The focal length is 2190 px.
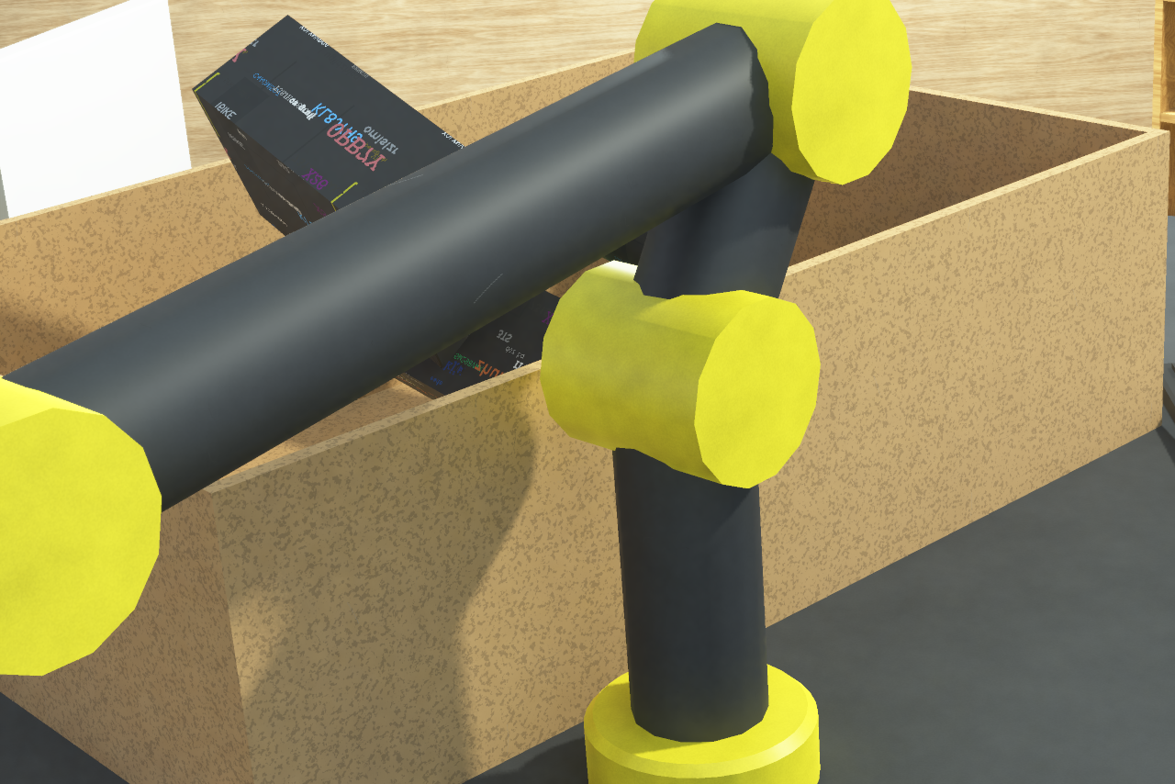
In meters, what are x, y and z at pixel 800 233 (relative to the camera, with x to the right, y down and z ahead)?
(0.135, -0.101, 1.391)

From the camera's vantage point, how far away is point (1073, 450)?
117.6 cm

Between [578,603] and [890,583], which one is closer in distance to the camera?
[578,603]

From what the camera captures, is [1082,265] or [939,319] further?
[1082,265]

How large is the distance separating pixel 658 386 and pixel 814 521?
257 millimetres

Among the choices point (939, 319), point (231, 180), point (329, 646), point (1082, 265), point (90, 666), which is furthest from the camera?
point (231, 180)

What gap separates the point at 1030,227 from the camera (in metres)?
1.103

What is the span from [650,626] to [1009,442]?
337 mm

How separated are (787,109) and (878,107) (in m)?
0.053

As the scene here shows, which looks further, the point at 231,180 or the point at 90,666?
the point at 231,180

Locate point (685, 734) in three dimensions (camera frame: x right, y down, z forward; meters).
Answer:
(0.039, 0.138, 0.879)

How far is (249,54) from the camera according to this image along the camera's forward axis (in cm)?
108.5

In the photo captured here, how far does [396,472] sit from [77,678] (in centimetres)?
19.8

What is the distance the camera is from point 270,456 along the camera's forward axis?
4.167 ft

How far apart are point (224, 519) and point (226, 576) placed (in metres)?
0.023

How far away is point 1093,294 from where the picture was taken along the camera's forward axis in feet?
3.786

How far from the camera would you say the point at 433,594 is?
2.932 ft

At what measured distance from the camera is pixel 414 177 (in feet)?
2.360

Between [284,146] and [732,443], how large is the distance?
0.328 meters

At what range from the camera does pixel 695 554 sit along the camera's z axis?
84.9 centimetres

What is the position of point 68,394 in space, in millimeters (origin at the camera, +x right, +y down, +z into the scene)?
(-144, 1, 609)

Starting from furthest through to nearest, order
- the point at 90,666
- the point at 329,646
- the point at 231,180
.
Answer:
the point at 231,180
the point at 90,666
the point at 329,646

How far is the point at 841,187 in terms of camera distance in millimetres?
1351
